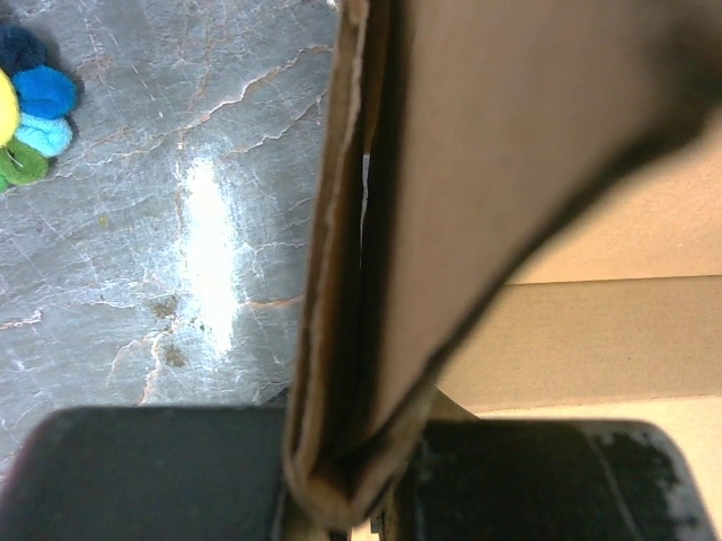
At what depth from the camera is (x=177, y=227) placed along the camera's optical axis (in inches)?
7.86

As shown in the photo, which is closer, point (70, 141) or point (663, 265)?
point (70, 141)

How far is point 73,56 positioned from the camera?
6.90 inches

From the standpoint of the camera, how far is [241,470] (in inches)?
1.23

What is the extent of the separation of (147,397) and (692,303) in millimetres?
298

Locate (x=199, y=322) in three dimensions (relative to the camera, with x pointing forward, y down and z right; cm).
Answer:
(21.3, 2.4, -8.1)

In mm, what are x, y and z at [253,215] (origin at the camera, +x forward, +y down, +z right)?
(205, -26, -53)

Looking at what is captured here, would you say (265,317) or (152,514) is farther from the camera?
(265,317)

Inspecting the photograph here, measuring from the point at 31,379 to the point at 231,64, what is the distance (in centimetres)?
17.2

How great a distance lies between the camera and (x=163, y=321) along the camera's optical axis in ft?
0.688

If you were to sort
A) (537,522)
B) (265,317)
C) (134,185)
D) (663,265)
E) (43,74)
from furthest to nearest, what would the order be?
(663,265), (265,317), (134,185), (43,74), (537,522)

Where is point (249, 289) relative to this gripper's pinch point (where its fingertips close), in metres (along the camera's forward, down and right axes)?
(0.064, -0.011, -0.055)

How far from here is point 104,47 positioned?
0.176 meters

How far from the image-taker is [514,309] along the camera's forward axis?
0.233m

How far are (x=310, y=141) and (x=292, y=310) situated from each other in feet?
0.268

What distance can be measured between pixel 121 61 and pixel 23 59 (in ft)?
0.106

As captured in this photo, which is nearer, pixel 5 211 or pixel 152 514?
pixel 152 514

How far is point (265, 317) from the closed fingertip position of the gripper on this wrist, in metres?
0.084

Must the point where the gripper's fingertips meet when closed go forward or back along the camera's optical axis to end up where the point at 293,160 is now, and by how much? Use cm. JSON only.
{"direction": "forward", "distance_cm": 5.2}

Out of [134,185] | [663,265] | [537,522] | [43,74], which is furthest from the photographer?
[663,265]

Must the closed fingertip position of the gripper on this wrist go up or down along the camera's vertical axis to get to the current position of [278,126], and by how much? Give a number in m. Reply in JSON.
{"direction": "up", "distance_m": 0.083}

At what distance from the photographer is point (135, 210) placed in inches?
7.66

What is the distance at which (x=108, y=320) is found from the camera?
20.5 cm

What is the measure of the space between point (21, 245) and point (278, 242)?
0.359 feet

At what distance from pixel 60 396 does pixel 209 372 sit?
70 mm

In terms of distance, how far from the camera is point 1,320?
196 mm

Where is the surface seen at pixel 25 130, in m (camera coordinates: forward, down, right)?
(0.169, -0.055, -0.132)
